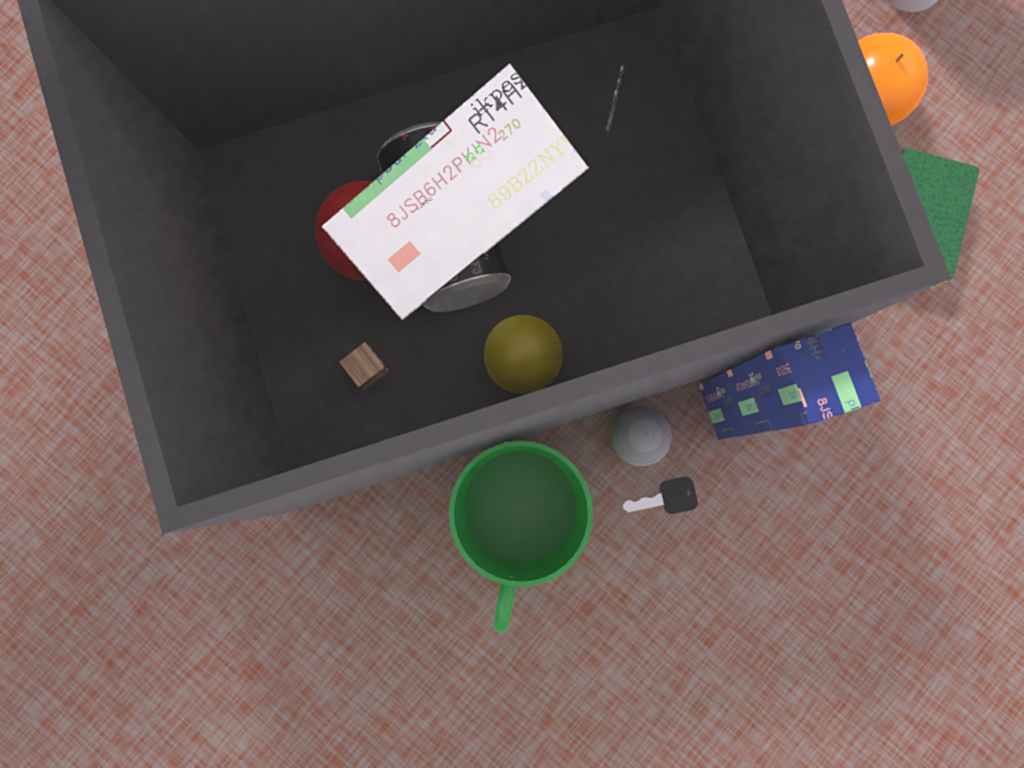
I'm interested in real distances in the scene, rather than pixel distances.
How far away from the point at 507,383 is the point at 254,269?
0.718 feet

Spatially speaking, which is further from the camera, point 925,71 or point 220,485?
point 925,71

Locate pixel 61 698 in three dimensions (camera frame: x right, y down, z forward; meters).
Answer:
(-0.327, 0.229, 0.590)

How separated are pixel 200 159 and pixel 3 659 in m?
0.399

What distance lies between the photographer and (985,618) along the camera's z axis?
593 millimetres

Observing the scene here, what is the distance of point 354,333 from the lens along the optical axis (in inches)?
24.23

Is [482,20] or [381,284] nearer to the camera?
[381,284]

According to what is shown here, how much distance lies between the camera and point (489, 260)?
56.1 cm

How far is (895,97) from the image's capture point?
58.0cm

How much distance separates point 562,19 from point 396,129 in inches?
5.95

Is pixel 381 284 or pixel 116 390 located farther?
pixel 116 390

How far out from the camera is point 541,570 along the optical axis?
20.81 inches

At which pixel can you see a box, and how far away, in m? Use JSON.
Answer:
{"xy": [456, 193], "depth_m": 0.438}

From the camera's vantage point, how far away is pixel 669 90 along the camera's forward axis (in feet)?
2.084

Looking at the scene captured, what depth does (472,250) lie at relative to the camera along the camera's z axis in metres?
0.446

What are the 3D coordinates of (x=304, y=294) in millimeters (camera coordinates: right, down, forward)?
(-158, -68, 619)

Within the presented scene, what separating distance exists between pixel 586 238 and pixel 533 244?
41 millimetres

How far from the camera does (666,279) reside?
619 mm
